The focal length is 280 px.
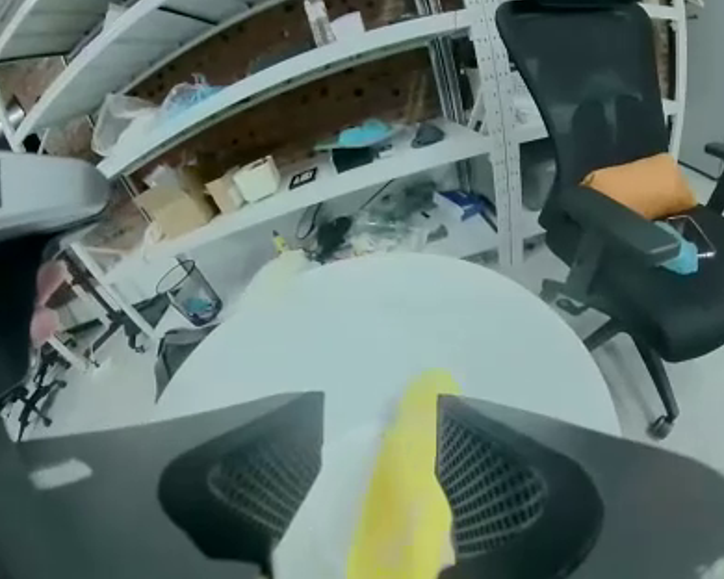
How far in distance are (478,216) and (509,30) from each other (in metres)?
0.826

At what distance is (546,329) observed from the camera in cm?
23.9

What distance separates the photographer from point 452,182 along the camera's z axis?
1.397 meters

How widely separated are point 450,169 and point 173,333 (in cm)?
170.3

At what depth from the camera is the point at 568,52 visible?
1.322ft

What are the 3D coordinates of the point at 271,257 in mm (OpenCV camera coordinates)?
(-496, -173, 1492)

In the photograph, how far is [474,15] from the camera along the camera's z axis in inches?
21.39

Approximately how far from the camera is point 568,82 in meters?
0.434

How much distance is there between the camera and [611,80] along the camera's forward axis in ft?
1.355

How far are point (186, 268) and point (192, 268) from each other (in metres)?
0.080

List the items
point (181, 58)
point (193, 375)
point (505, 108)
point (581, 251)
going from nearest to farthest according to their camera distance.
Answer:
point (193, 375) → point (581, 251) → point (505, 108) → point (181, 58)

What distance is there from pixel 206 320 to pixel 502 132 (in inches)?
58.12

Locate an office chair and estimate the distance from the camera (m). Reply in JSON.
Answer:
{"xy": [633, 221], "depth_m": 0.300}

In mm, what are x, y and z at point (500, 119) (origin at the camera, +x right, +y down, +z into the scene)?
(451, -550, 748)

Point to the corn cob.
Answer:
(401, 511)

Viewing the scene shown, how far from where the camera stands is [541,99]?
0.459m

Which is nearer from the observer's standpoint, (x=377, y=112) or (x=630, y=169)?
(x=630, y=169)

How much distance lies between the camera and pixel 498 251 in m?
1.092

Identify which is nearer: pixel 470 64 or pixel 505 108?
pixel 505 108
